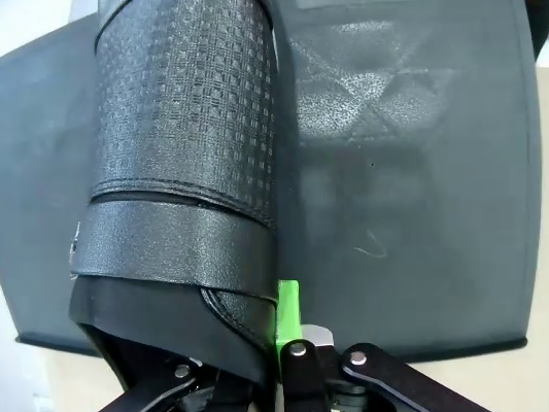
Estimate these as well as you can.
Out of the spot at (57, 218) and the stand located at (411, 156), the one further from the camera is the spot at (57, 218).
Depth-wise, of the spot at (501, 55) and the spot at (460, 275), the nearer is the spot at (501, 55).
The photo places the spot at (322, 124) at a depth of 19.9 centimeters.
